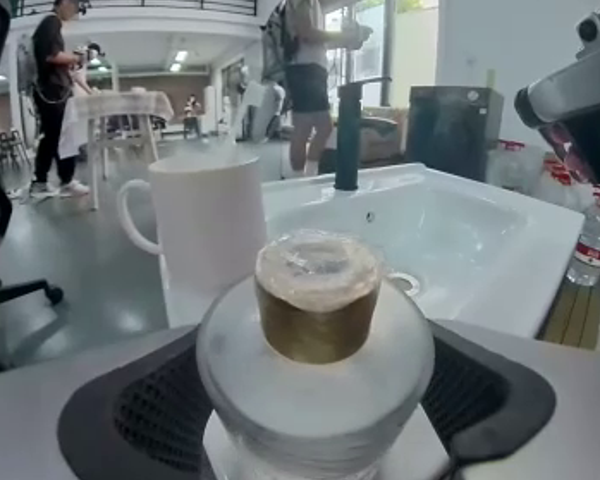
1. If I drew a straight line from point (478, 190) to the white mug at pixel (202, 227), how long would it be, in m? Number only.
0.53
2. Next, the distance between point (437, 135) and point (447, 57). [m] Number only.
1.16
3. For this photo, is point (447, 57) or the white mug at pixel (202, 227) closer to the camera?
white mug at pixel (202, 227)
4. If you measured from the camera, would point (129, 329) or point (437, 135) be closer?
point (129, 329)
